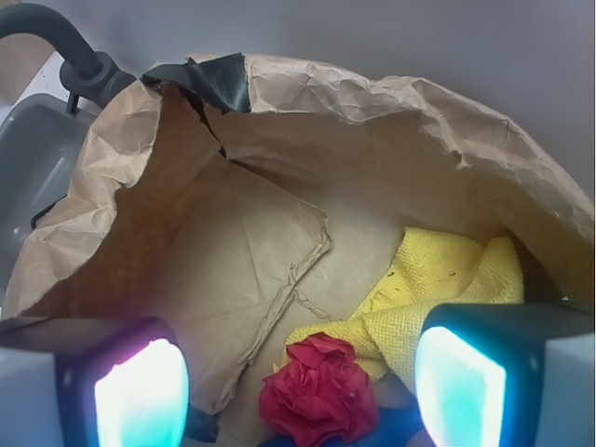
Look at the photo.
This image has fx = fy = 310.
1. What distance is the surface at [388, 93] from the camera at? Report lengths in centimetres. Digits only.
12.1
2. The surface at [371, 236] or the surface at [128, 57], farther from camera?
surface at [128, 57]
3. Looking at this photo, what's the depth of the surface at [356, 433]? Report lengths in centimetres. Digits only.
14.0
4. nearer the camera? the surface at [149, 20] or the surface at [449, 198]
surface at [449, 198]
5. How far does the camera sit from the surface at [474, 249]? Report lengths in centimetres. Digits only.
18.3
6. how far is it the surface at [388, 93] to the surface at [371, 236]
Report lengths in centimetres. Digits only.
10.5
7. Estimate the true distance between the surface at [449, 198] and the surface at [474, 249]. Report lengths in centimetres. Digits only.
3.8
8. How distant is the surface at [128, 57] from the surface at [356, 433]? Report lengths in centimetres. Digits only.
38.7
